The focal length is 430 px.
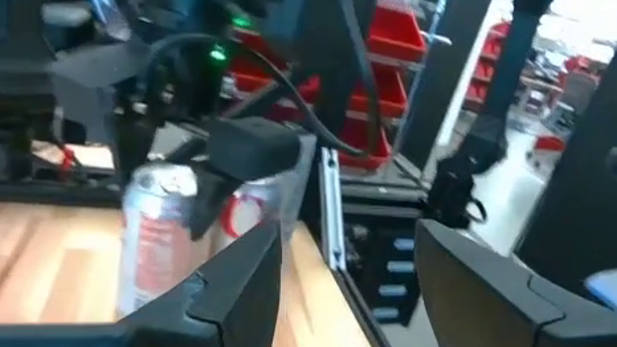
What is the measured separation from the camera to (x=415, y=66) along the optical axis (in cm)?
240.6

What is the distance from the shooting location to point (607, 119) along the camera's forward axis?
6.607 feet

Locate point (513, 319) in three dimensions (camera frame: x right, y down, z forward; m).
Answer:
(0.031, 0.022, 0.065)

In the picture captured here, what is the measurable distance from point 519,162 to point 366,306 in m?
4.503

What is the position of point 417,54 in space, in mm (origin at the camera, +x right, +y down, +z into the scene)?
(611, -663, 2375)

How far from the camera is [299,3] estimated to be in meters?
0.221

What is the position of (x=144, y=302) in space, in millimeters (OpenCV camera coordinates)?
(-131, 103, 345)

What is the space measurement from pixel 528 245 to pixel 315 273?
2337 millimetres

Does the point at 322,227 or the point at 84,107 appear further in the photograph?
the point at 322,227

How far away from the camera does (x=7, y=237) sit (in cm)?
41.6

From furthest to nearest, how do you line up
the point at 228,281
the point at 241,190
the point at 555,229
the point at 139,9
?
the point at 555,229, the point at 241,190, the point at 139,9, the point at 228,281

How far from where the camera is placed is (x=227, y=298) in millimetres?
66

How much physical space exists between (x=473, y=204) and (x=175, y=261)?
1.635 feet

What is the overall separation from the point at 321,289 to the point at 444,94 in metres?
2.643

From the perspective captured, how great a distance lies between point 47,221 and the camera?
0.453 m

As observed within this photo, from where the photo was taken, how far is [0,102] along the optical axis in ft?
1.378

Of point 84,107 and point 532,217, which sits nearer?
point 84,107

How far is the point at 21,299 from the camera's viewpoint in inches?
13.80

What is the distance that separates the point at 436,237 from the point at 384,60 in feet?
7.775

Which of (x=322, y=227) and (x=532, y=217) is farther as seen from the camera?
(x=532, y=217)

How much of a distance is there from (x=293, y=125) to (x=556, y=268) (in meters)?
2.294

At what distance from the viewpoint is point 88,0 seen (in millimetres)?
1026

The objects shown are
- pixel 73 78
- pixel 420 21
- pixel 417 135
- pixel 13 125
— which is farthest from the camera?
pixel 417 135
